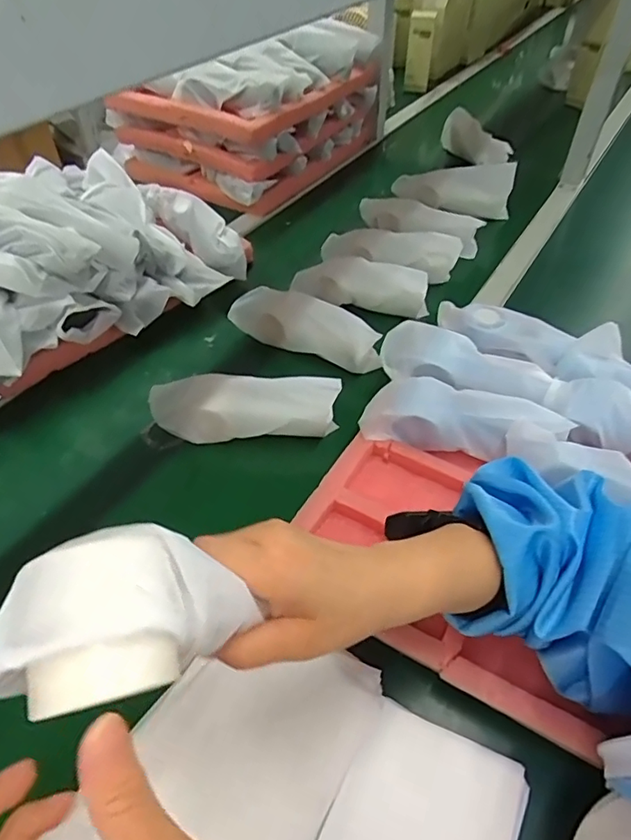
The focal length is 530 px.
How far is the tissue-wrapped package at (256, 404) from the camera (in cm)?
58.3
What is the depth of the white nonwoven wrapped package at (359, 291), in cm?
74.4
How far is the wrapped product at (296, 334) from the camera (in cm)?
67.7
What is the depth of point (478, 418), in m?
0.513
